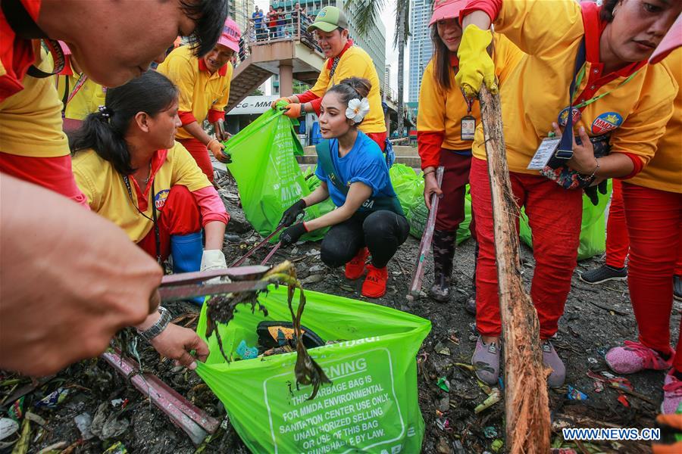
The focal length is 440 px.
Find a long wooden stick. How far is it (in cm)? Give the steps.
Location: (426, 241)
Edges: (411, 300), (441, 166)
Size in the image = sqrt((441 - 411)**2 + (300 - 166)**2) = 137 px
Actual size ~ 60.4 cm
Distance = focal length * actual size / size in the image = 440 * 60.4 / 137 = 194.0 cm
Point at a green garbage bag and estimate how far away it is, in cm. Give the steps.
Location: (269, 172)
Edges: (258, 118), (276, 239)
Size in the image = sqrt((276 - 258)**2 + (239 - 118)**2) = 122 px
Actual size ~ 72.9 cm
Distance = focal length * actual size / size in the image = 440 * 72.9 / 122 = 262.9 cm
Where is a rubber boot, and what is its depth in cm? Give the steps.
Location: (442, 264)
Edges: (440, 301), (444, 231)
Size in the image = sqrt((444 - 440)**2 + (301 - 231)**2) = 70 px
Actual size ~ 34.5 cm
Distance = focal length * actual size / size in the image = 440 * 34.5 / 70 = 216.9 cm
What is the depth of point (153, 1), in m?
0.920
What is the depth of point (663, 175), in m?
1.525
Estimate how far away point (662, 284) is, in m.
1.580
